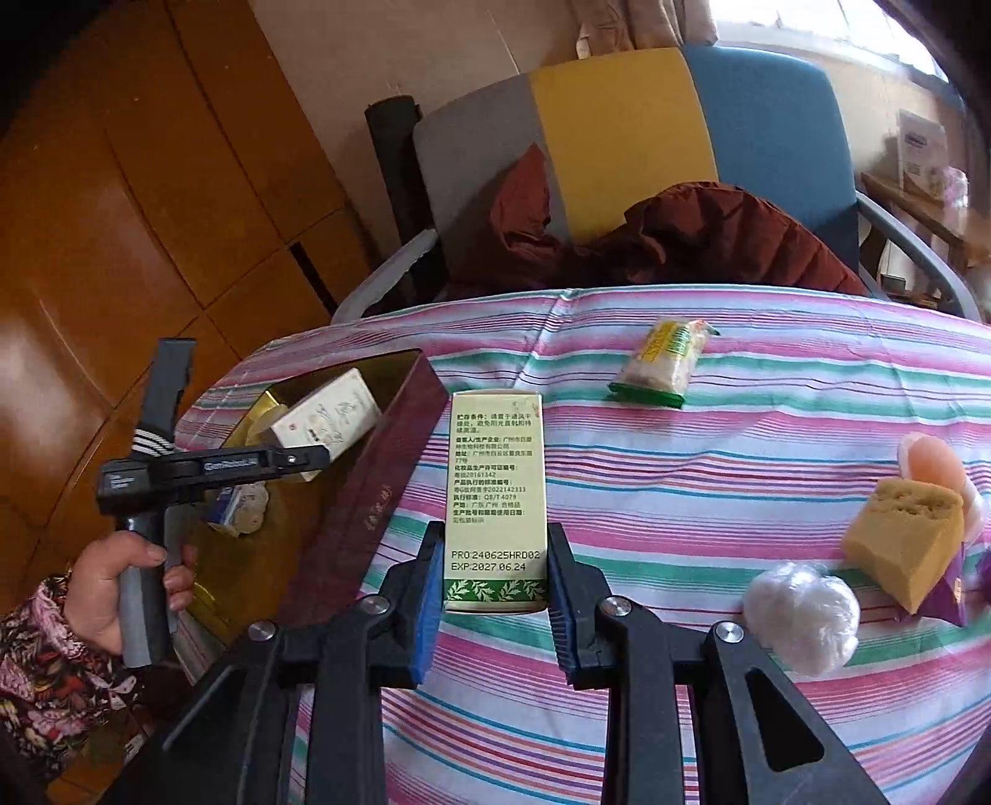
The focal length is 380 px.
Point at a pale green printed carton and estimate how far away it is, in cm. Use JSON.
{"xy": [496, 488], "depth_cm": 11.0}
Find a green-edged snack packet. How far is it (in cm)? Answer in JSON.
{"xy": [663, 362], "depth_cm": 25.2}
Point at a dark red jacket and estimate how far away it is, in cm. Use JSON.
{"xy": [713, 241], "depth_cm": 42.3}
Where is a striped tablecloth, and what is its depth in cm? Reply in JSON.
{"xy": [713, 446], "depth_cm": 21.8}
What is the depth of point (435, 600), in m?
0.091
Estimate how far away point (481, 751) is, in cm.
13.9
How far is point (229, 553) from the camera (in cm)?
31.4
